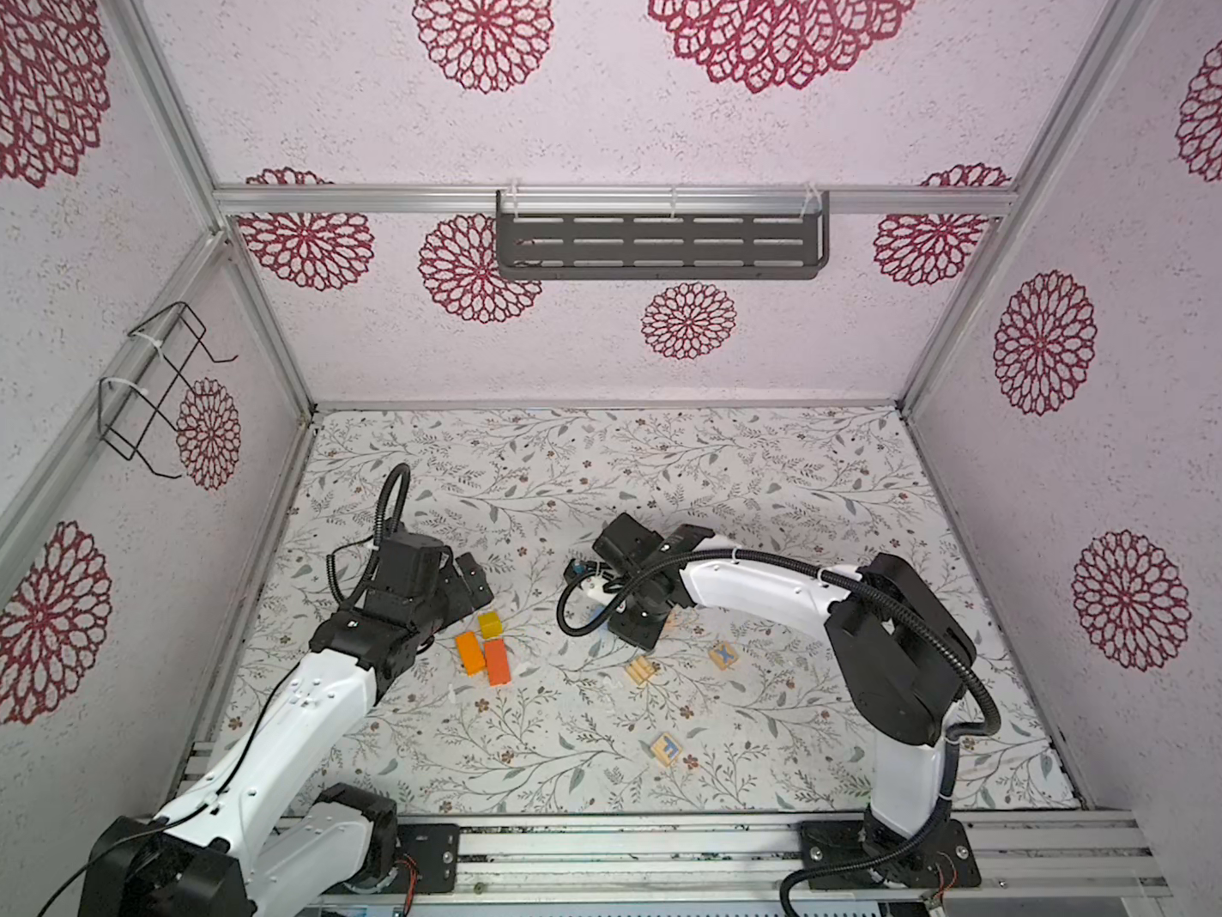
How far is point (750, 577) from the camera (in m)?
0.60
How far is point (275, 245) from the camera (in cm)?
101.6
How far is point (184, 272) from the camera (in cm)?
89.7
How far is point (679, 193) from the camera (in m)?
0.93
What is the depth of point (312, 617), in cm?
96.2
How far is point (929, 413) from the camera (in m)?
1.25
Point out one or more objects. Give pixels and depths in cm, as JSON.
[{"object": "red rectangular block", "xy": [494, 651], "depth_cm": 92.1}, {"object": "blue picture cube block", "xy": [666, 748], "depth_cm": 82.4}, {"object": "striped wooden cube block", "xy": [638, 670], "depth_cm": 89.3}]
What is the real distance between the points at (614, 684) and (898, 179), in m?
0.85
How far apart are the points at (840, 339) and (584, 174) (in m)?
0.56
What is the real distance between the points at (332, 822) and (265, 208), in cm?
84.5
